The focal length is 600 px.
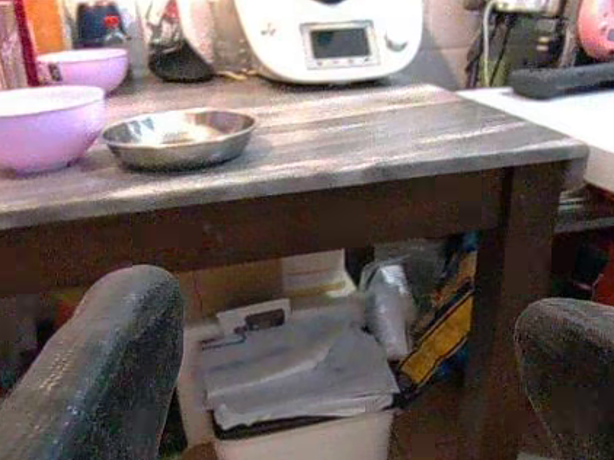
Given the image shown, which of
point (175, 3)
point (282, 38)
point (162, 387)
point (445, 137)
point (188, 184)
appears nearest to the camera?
point (162, 387)

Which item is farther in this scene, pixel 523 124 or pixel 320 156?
pixel 523 124

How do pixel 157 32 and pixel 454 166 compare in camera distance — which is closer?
pixel 454 166

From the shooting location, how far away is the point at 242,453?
97.1 cm

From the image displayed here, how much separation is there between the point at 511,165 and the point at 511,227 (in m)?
0.08

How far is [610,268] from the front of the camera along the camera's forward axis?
3.223 feet

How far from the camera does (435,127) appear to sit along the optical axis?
67.6 cm

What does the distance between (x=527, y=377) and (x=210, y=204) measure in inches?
17.88

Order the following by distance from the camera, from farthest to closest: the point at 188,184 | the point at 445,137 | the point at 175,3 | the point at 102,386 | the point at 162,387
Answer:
the point at 175,3, the point at 445,137, the point at 188,184, the point at 162,387, the point at 102,386

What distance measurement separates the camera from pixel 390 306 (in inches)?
43.99

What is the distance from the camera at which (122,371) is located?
7.3 centimetres

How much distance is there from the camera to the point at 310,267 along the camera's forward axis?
46.96 inches

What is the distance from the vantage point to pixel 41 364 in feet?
0.23

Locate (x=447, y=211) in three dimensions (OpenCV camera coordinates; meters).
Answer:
(0.144, -0.019, 0.598)

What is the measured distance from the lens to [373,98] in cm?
86.1

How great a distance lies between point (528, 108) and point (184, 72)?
1.913 feet

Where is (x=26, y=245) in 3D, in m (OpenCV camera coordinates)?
(-0.244, 0.014, 0.518)

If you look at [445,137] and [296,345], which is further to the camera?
[296,345]

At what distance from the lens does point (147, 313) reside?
8.6 cm

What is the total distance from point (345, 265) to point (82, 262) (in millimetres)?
756

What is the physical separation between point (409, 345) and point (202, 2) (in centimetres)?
73.6

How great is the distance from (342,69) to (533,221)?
40.8 cm

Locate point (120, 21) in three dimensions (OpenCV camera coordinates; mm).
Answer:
(-326, -365, 1059)
